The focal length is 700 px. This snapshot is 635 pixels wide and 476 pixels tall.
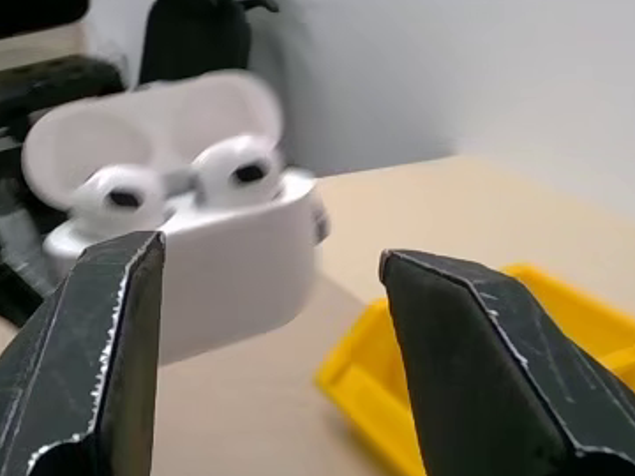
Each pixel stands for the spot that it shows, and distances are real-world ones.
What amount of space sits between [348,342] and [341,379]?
22 mm

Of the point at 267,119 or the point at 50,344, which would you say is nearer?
the point at 50,344

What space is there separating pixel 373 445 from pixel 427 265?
0.348 m

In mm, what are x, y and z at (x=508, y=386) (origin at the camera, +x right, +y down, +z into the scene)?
(18, 14, 69)

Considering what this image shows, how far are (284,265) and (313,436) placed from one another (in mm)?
289

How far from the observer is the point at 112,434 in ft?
0.190

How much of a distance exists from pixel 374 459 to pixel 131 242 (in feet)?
1.139

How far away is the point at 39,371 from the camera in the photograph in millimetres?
61

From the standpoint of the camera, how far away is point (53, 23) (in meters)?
0.182

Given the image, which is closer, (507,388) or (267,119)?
(507,388)

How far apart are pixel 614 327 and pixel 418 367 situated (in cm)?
39.0

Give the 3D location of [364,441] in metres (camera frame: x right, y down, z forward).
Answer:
(0.026, 0.119, 0.418)

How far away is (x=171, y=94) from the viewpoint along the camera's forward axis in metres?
0.175

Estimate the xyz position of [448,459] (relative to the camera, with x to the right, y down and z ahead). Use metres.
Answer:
(0.015, 0.025, 0.083)

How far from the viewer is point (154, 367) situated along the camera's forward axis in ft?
0.272

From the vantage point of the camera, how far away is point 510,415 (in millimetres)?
69

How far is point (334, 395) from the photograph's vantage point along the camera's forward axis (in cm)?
41.5

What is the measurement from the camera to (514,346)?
7.0cm

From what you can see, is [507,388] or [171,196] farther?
[171,196]

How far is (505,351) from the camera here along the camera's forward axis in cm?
7.0

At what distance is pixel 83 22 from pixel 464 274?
0.148m
